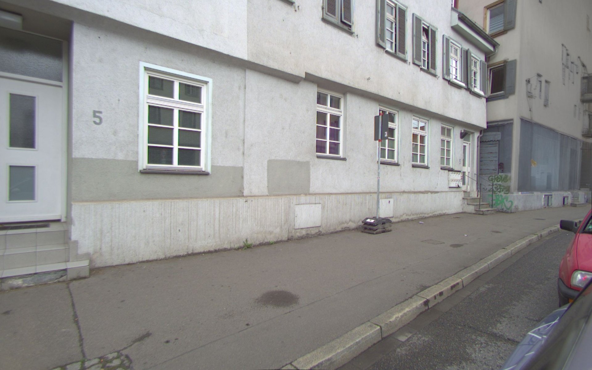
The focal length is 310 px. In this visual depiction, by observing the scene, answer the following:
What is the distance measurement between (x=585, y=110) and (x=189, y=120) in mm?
21106

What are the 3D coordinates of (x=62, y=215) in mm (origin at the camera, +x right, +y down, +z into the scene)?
(-3502, 507, 4676)

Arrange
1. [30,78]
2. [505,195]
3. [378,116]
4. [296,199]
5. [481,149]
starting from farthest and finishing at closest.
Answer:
[481,149]
[505,195]
[378,116]
[296,199]
[30,78]

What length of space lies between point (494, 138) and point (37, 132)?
16103 millimetres

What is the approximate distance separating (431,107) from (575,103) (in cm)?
1195

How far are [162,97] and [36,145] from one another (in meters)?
2.00

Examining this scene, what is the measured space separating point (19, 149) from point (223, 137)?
10.1ft

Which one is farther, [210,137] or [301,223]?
[301,223]

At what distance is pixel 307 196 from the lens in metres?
6.99

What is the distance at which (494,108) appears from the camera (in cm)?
1386

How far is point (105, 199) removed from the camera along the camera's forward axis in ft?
15.0

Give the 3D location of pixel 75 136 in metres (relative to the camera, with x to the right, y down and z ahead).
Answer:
(-3.08, -0.62, 4.35)

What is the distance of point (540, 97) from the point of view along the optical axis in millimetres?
14494

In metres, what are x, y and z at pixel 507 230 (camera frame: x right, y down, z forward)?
(5.89, 1.29, 8.35)

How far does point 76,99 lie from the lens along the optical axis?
14.2 ft

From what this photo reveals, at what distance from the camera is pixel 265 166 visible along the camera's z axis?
20.8 ft

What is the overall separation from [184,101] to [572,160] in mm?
19721

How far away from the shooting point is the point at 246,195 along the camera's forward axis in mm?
6023

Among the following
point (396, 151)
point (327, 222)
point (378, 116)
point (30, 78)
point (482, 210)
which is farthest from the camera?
point (482, 210)

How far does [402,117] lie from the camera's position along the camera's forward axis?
31.9 ft

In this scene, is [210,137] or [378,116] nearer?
[210,137]

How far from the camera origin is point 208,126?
5.60 meters

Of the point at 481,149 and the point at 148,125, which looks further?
the point at 481,149
